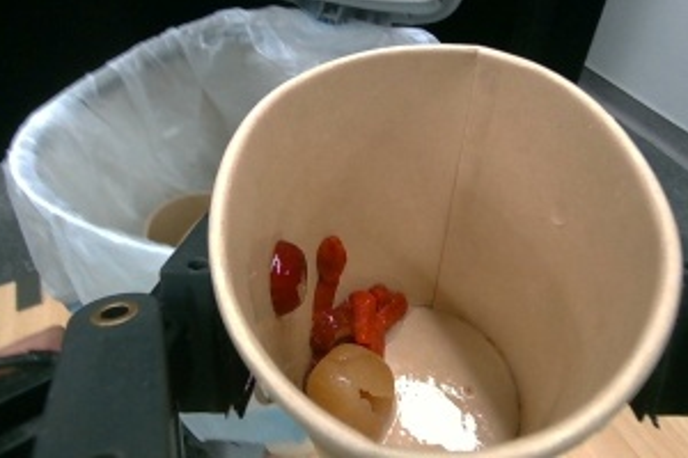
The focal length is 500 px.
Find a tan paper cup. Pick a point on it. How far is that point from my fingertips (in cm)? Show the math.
Where the fingertips would meet: at (413, 212), depth ≈ 11.2 cm
Tan paper cup: at (432, 152), depth ≈ 12.5 cm
Forward = object depth − fingertip depth = 12.5 − 11.2 = 1.3 cm
Right of the fingertips ≈ 0.6 cm
Down from the fingertips ≈ -1.4 cm
Total distance = √(forward² + right² + down²) = √(1.3² + 0.6² + (-1.4)²) = 2.0 cm
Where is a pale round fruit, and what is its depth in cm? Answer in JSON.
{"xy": [333, 388], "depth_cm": 10.7}
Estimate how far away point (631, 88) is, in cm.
163.4
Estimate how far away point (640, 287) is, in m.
0.073
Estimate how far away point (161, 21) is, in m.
1.229
